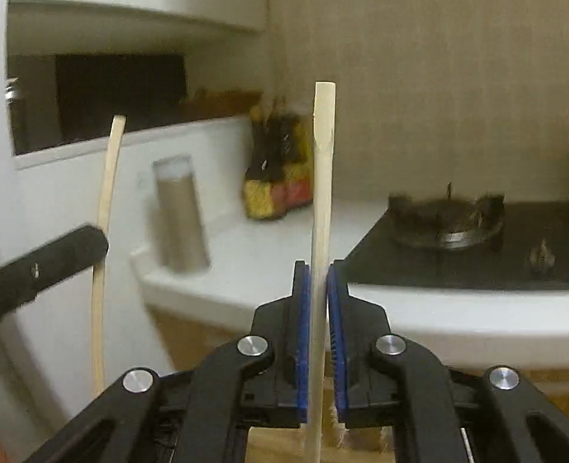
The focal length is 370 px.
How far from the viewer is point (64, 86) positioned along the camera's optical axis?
93.8 centimetres

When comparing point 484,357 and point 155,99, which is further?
point 155,99

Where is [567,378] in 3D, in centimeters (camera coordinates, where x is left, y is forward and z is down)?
(-33.3, 32.0, 19.4)

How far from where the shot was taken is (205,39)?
952 millimetres

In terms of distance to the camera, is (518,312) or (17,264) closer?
(17,264)

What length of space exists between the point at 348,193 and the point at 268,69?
429 millimetres

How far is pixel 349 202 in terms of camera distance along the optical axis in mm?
940

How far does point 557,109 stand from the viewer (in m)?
0.66

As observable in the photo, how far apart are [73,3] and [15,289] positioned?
587 millimetres

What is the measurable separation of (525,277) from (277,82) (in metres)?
0.85

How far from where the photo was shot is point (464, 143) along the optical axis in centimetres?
81.2

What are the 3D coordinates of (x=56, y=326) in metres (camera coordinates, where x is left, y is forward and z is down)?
(0.364, 0.489, 0.160)

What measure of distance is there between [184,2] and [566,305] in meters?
0.88

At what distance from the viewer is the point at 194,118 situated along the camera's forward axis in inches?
37.03

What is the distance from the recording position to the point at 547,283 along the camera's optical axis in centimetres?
38.5

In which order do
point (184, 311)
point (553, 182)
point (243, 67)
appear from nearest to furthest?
point (184, 311) < point (553, 182) < point (243, 67)

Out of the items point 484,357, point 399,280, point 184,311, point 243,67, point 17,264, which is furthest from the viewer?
point 243,67

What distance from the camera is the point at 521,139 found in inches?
28.89

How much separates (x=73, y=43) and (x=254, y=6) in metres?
0.51

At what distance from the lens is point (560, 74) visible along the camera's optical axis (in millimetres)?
624

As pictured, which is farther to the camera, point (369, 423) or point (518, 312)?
point (518, 312)

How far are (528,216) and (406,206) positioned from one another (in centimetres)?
26.1

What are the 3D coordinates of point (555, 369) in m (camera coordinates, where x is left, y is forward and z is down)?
(-0.304, 0.318, 0.173)
